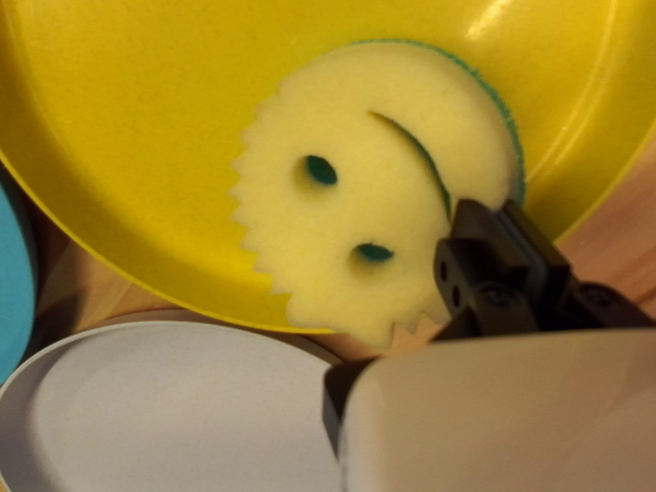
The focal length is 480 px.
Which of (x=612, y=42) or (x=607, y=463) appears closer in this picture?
(x=607, y=463)

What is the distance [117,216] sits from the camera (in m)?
0.211

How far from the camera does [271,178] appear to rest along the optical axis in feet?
0.559

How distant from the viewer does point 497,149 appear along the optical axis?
146 mm

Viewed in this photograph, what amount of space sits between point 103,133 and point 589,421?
0.194 metres

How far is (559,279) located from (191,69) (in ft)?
0.480

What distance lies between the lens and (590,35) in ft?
0.587

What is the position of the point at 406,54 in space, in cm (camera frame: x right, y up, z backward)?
(2.3, 5.7, -14.6)

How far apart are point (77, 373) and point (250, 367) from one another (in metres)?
0.101

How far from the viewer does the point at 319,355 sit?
239 mm

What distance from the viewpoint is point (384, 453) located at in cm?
6.5

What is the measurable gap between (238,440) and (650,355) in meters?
0.263

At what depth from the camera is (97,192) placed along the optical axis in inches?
8.10

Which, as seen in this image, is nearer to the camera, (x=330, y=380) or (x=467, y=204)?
(x=330, y=380)

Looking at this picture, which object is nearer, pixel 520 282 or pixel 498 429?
pixel 498 429

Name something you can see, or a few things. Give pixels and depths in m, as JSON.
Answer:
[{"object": "plate", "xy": [130, 110], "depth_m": 0.191}, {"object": "sponge", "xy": [349, 201], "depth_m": 0.164}]

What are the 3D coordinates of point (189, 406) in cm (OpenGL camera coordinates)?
(-8.2, -9.4, -28.0)

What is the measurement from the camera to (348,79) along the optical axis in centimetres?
15.0
